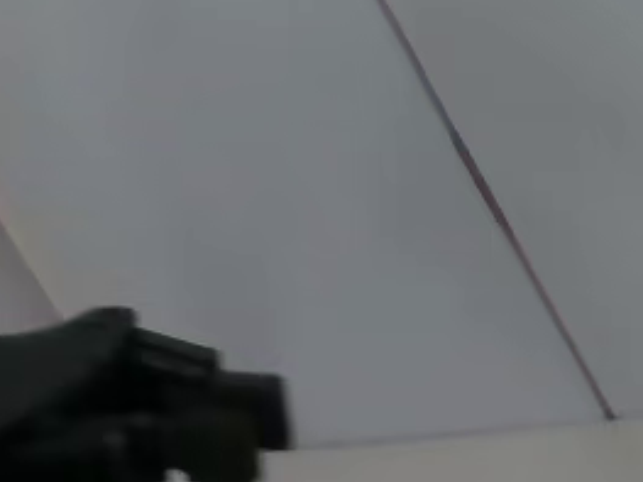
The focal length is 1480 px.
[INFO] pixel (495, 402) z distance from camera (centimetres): 81
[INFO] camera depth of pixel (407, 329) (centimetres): 82
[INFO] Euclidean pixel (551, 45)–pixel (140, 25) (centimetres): 25
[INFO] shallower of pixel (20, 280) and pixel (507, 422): pixel (507, 422)
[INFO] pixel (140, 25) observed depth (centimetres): 81
